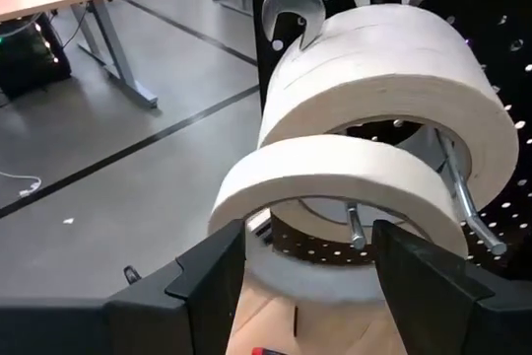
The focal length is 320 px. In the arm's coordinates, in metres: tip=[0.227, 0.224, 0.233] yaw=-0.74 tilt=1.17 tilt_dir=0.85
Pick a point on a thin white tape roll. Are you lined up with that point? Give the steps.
Thin white tape roll: pixel (332, 177)
Where the gripper would land if it went straight down: (314, 235)
Error right in the picture ≈ 0.005 m
Error up in the picture ≈ 0.003 m
Picture right, in the arm's axes = (cos(yaw), sin(yaw)) = (cos(-0.74), sin(-0.74)) = (0.738, -0.674)
Picture up, in the arm's axes = (-sin(yaw), cos(yaw)) = (0.674, 0.738)
Move = error right × picture right + error up × picture up = 0.005 × (0.738, -0.674) + 0.003 × (0.674, 0.738) = (0.006, -0.001) m
Goal = tip + move = (0.227, 0.224) + (0.006, -0.001) = (0.233, 0.223) m
Distance to move = √(0.006² + (-0.001)²) = 0.006 m
Lined up (within 0.02 m)? 0.006 < 0.02, so yes
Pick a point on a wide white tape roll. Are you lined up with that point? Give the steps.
Wide white tape roll: pixel (391, 80)
Where the gripper would land if it went straight down: (314, 235)
Error right in the picture ≈ 0.030 m
Error up in the picture ≈ 0.041 m
Picture right, in the arm's axes = (cos(yaw), sin(yaw)) = (cos(-0.74), sin(-0.74)) = (0.738, -0.674)
Picture up, in the arm's axes = (-sin(yaw), cos(yaw)) = (0.674, 0.738)
Move = error right × picture right + error up × picture up = 0.030 × (0.738, -0.674) + 0.041 × (0.674, 0.738) = (0.050, 0.010) m
Goal = tip + move = (0.227, 0.224) + (0.050, 0.010) = (0.277, 0.234) m
Distance to move = √(0.050² + 0.010²) = 0.051 m
Lined up (within 0.02 m)? 0.051 ≥ 0.02, so no
